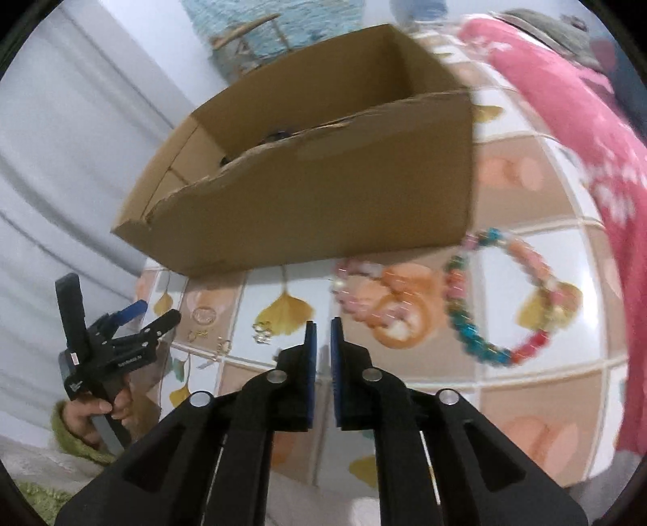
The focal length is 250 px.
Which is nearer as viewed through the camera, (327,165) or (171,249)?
(327,165)

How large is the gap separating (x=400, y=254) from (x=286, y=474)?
0.165 meters

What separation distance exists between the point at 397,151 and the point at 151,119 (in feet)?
5.847

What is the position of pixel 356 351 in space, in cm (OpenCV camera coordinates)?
(1.5, 3.4, 9.6)

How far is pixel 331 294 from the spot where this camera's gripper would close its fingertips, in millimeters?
41

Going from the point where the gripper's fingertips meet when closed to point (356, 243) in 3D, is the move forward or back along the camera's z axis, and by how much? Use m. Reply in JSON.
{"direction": "forward", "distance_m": 0.029}

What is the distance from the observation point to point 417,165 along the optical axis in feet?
0.311

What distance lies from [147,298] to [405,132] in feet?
1.127

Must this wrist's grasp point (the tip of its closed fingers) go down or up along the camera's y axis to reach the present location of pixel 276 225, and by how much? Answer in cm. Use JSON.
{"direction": "up", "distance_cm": 6.1}

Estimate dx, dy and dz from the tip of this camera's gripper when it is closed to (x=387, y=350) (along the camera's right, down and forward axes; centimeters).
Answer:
(3.8, 1.2, 0.6)

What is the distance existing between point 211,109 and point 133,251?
1.176 meters

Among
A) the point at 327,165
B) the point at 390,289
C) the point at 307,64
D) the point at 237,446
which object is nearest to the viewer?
the point at 237,446

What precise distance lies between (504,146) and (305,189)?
0.179 meters

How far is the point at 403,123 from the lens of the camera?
76 millimetres

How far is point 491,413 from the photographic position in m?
0.093

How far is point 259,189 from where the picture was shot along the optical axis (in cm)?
11.7

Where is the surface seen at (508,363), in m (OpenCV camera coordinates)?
(0.103, 0.053, 0.101)

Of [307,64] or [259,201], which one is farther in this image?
[307,64]

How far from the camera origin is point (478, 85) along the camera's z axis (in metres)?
0.187

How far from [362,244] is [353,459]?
0.438 feet

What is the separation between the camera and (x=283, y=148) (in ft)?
0.305

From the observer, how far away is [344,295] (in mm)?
161

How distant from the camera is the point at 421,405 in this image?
2.66 inches

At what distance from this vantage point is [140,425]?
18.6cm

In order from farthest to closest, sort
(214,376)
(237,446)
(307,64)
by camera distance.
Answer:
(307,64) → (214,376) → (237,446)

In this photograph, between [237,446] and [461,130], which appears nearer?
[237,446]

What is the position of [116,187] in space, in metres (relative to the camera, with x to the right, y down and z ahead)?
(-1.092, -0.427, 0.945)
